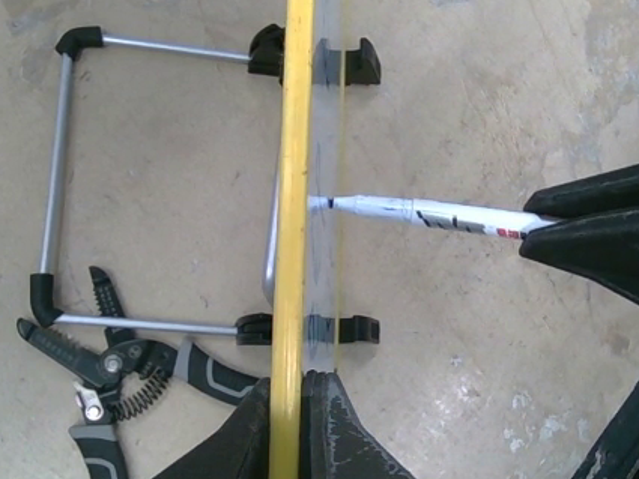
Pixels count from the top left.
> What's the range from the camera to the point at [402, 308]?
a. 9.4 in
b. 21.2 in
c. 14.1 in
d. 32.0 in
c. 14.1 in
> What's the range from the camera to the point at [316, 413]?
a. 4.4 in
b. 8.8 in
a. 4.4 in
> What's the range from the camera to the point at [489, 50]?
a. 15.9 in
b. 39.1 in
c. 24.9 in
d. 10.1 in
a. 15.9 in
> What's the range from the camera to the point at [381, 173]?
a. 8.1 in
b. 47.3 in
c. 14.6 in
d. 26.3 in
c. 14.6 in
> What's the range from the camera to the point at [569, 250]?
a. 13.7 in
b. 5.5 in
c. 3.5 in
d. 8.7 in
d. 8.7 in
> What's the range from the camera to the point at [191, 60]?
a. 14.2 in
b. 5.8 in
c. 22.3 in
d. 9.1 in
a. 14.2 in
